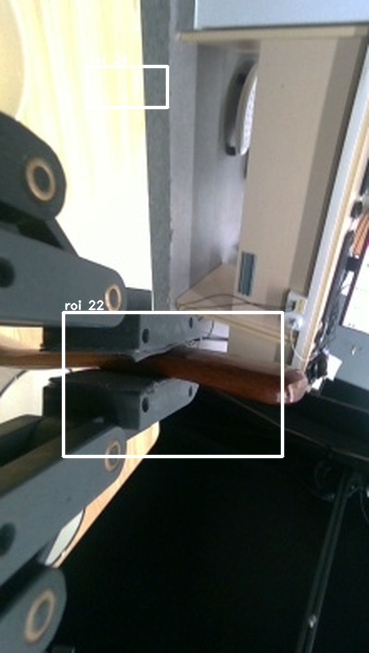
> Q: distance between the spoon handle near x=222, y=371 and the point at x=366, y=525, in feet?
Looks like 5.5 feet.
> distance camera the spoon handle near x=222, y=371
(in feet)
Its depth is about 0.3 feet.
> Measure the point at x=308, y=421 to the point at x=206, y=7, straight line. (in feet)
Estimated: 5.2 feet.
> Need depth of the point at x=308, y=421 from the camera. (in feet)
Close to 5.0 feet.
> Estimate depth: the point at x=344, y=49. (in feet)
I'd estimate 3.6 feet.
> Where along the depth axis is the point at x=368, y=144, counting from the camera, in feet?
About 4.2 feet.
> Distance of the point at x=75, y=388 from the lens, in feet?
About 0.3 feet from the camera.
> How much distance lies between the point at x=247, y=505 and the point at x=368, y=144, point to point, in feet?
Around 4.8 feet, point to point.
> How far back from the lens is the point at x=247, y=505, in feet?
The point at x=247, y=505 sits about 4.8 feet away.
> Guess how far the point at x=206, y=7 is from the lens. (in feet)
The point at x=206, y=7 sits about 4.0 feet away.
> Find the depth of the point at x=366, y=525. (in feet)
Roughly 4.6 feet from the viewpoint.
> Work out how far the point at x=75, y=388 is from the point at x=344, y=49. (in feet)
Estimated: 4.7 feet.
